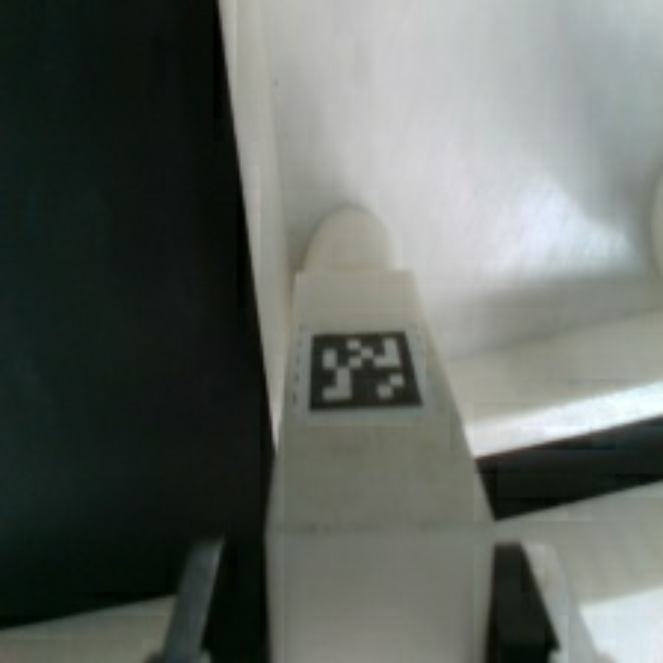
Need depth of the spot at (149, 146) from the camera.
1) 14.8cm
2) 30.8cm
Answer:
1)
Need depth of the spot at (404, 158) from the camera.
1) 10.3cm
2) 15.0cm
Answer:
2)
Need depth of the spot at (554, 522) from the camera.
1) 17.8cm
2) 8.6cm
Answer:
1)
